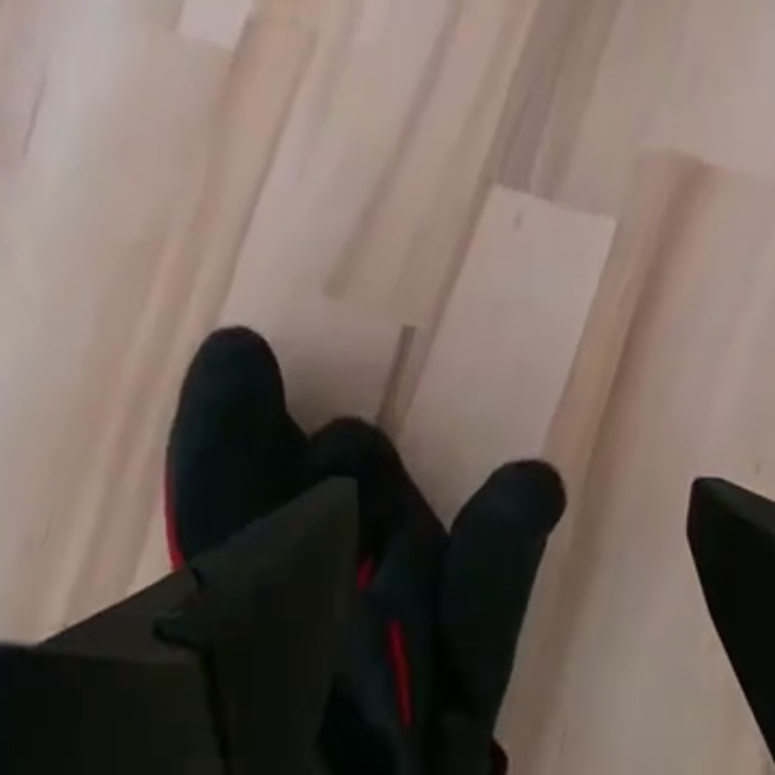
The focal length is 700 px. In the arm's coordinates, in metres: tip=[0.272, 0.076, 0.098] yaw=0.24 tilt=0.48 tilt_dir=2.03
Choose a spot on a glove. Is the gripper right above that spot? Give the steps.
Glove: at (496, 565)
Spot straight below the gripper: (536, 502)
Error right in the image ~ -0.010 m
Error up in the image ~ -0.015 m
Image right, in the arm's axes = (cos(yaw), sin(yaw)) = (cos(0.24), sin(0.24)) = (0.971, 0.238)
Image up, in the arm's axes = (-sin(yaw), cos(yaw)) = (-0.238, 0.971)
Move = error right * image right + error up * image up = -0.010 * (0.971, 0.238) + (-0.015) * (-0.238, 0.971) = (-0.006, -0.017) m
Goal = tip + move = (0.272, 0.076) + (-0.006, -0.017) = (0.266, 0.059) m
Distance to move = sqrt((-0.006)**2 + (-0.017)**2) = 0.018 m
Lined up (within 0.02 m)? 0.018 < 0.02, so yes
